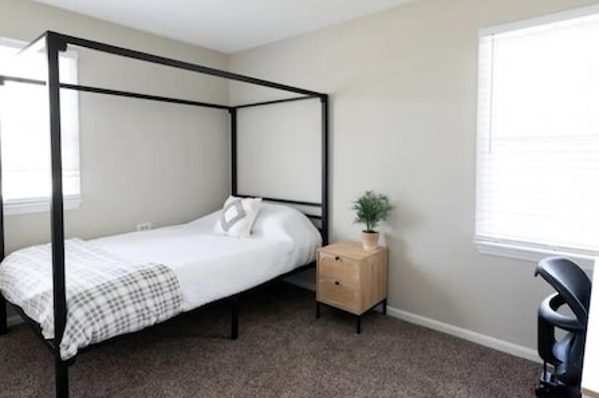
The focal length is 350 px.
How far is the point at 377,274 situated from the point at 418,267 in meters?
0.30

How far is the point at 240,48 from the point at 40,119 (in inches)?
69.3

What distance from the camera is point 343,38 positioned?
8.89 ft

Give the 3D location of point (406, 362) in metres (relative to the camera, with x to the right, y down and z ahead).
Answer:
(0.64, 0.95, 2.08)

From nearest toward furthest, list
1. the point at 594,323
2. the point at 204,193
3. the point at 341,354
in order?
the point at 594,323, the point at 341,354, the point at 204,193

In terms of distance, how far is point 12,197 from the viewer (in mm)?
2705

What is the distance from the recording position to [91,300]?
1.83 m

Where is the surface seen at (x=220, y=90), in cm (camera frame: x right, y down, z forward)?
(-80, -115, 374)

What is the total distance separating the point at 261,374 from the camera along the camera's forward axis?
6.74 ft

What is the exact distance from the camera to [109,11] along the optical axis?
2.67 meters

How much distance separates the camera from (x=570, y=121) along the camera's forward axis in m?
1.45

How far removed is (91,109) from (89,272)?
58.3 inches

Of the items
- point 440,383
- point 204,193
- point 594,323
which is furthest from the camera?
point 204,193

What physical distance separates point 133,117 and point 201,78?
776 millimetres

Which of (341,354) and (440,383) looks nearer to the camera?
(440,383)

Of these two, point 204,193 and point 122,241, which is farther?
point 204,193

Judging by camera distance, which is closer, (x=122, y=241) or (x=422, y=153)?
(x=422, y=153)

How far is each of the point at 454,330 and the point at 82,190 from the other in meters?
2.94

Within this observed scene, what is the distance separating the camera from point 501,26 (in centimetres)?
185

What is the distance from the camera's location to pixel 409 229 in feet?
8.16

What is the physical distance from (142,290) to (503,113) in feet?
7.27

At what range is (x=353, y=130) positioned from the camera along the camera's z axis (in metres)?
2.74

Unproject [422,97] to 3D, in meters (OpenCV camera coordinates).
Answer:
(0.86, -0.71, 2.30)
